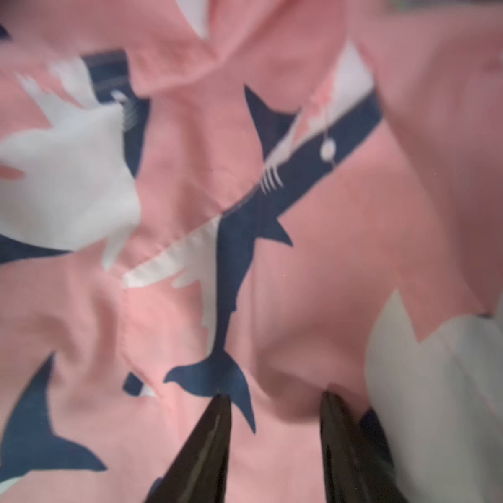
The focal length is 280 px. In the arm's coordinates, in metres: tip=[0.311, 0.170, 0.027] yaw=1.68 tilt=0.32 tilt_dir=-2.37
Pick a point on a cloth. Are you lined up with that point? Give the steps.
Cloth: at (266, 201)
Spot straight below the gripper: (275, 388)
Offset right in the image ≈ -0.005 m
Offset up in the image ≈ 0.064 m
Image right, in the arm's axes = (cos(yaw), sin(yaw)) = (cos(1.68), sin(1.68)) = (-0.109, 0.994)
Image up, in the arm's axes = (-sin(yaw), cos(yaw)) = (-0.994, -0.109)
Move = offset right × image right + offset up × image up = -0.005 × (-0.109, 0.994) + 0.064 × (-0.994, -0.109) = (-0.063, -0.012) m
Goal = tip + move = (0.311, 0.170) + (-0.063, -0.012) = (0.248, 0.158) m
Distance to move = √((-0.063)² + (-0.012)²) = 0.064 m
Lined up (within 0.02 m)? 0.064 ≥ 0.02, so no
